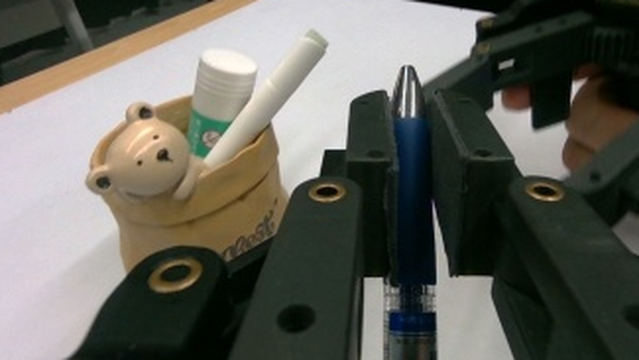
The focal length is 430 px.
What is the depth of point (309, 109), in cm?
35.3
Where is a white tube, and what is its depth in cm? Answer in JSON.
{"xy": [223, 85], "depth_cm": 18.8}
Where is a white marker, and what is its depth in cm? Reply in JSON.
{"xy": [272, 97], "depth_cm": 18.5}
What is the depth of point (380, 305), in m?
0.211
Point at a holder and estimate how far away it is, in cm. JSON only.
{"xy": [209, 207], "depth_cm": 17.8}
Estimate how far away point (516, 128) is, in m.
0.329
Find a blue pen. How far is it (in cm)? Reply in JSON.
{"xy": [411, 178], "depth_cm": 9.6}
